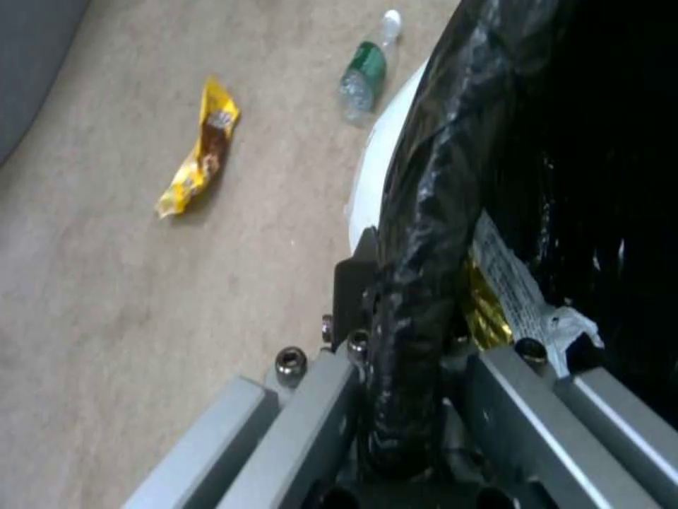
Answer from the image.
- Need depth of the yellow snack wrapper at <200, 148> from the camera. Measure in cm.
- Estimated at 54.3 centimeters.
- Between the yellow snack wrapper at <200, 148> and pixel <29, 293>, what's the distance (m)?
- It comes to 0.301 meters.
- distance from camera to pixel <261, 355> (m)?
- The camera is 0.445 meters from pixel <261, 355>.
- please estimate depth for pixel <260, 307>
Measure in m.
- 0.468 meters or so.
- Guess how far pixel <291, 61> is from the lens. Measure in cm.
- 62.8 centimeters.
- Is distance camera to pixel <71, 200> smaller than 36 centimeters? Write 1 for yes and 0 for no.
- 0
